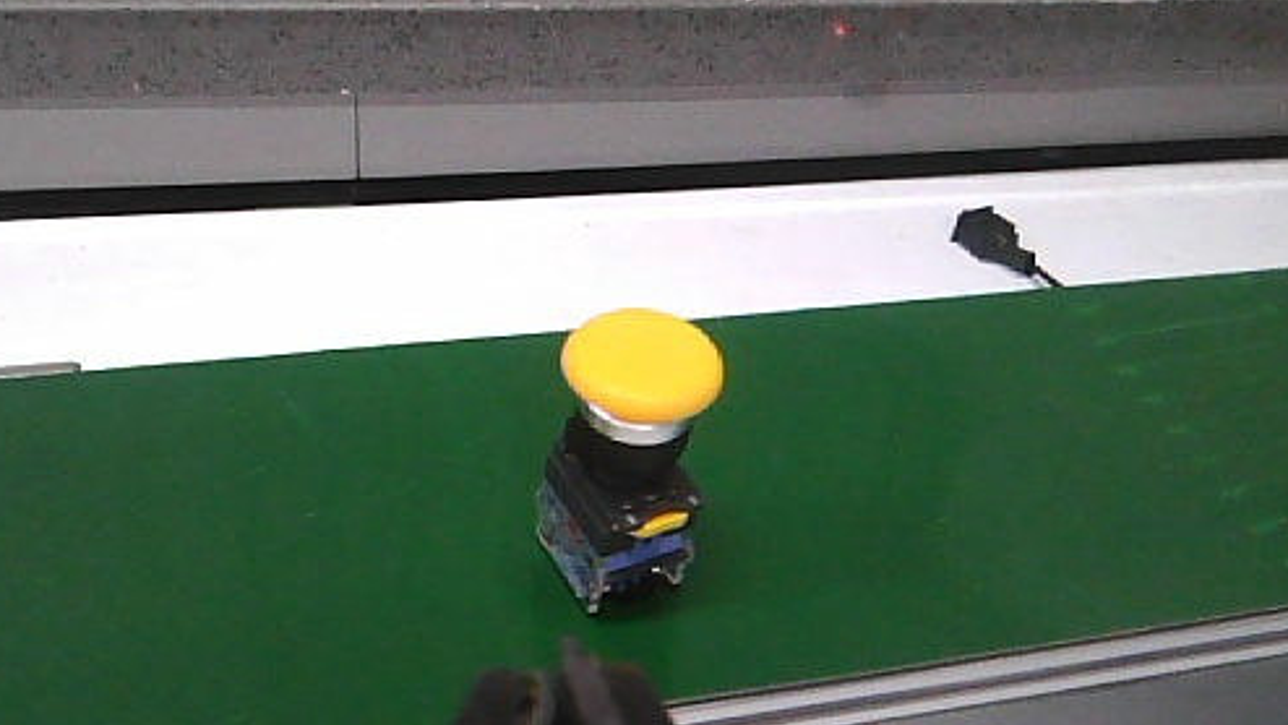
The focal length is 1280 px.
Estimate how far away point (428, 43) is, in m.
0.534
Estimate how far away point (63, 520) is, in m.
0.347
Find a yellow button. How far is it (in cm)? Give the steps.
Location: (640, 369)
Edge pixels: (561, 367), (723, 367)
Apparent size = 723 - 561 = 162 px
True size ~ 3.7 cm
Distance from the camera = focal length * true size / apparent size = 1280 * 3.7 / 162 = 29.2 cm
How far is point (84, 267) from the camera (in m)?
0.531
